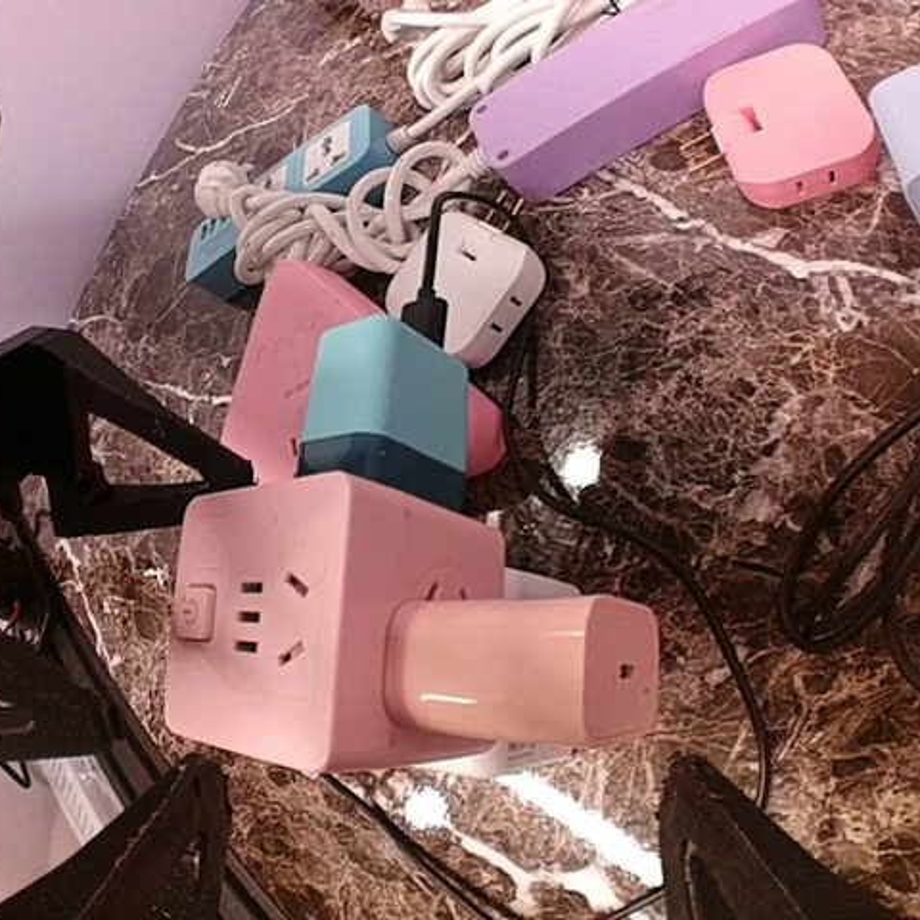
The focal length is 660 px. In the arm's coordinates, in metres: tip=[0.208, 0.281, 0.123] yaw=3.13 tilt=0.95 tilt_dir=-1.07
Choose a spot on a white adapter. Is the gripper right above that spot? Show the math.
White adapter: pixel (489, 276)
Spot straight below the gripper: (662, 734)
Offset right in the picture ≈ -0.045 m
Offset up in the picture ≈ 0.169 m
Picture right, in the arm's axes = (cos(yaw), sin(yaw)) = (cos(3.13), sin(3.13)) = (-1.000, 0.012)
Picture up, in the arm's axes = (-sin(yaw), cos(yaw)) = (-0.012, -1.000)
Move = offset right × picture right + offset up × picture up = -0.045 × (-1.000, 0.012) + 0.169 × (-0.012, -1.000) = (0.043, -0.170) m
New position = tip + move = (0.208, 0.281) + (0.043, -0.170) = (0.251, 0.111) m
Length of the move = √(0.043² + (-0.170)²) = 0.175 m
Lined up (within 0.02 m)? 0.175 ≥ 0.02, so no
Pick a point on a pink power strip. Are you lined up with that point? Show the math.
Pink power strip: pixel (305, 298)
Spot straight below the gripper: (662, 734)
Offset right in the picture ≈ -0.119 m
Offset up in the picture ≈ 0.175 m
Picture right, in the arm's axes = (cos(yaw), sin(yaw)) = (cos(3.13), sin(3.13)) = (-1.000, 0.012)
Picture up, in the arm's axes = (-sin(yaw), cos(yaw)) = (-0.012, -1.000)
Move = offset right × picture right + offset up × picture up = -0.119 × (-1.000, 0.012) + 0.175 × (-0.012, -1.000) = (0.117, -0.176) m
New position = tip + move = (0.208, 0.281) + (0.117, -0.176) = (0.325, 0.105) m
Length of the move = √(0.117² + (-0.176)²) = 0.211 m
Lined up (within 0.02 m)? 0.211 ≥ 0.02, so no
